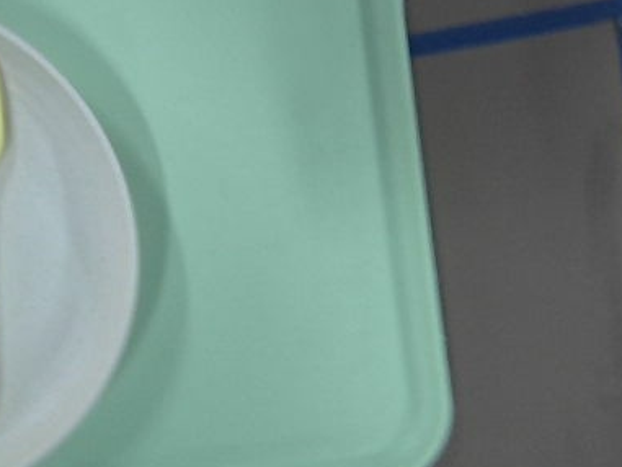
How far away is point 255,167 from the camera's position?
31.9 cm

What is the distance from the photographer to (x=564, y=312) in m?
0.345

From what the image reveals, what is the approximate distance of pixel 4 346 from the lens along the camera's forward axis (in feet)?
1.014

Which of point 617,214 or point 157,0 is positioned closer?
point 157,0

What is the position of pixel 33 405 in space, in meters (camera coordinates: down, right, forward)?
(0.073, -0.117, 0.312)

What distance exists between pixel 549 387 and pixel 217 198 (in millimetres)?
169

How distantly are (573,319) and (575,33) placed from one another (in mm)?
124

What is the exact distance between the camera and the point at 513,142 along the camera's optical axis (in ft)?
1.101

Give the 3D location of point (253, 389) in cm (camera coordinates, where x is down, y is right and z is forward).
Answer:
(6.7, -2.5, 32.5)

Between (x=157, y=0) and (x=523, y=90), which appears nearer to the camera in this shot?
(x=157, y=0)

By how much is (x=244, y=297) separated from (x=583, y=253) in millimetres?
150

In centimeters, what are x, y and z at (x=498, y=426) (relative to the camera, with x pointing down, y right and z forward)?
(8.6, 8.3, 34.4)

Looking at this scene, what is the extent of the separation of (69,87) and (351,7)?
0.400ft

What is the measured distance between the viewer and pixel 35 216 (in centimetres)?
30.6

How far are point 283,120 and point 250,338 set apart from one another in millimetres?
94

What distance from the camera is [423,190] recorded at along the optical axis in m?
0.324

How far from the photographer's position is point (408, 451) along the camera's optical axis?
332mm

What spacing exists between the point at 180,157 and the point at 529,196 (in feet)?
0.498

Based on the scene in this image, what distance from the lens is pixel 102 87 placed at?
0.308m

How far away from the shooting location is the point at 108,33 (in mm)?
307

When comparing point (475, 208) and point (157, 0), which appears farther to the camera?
point (475, 208)
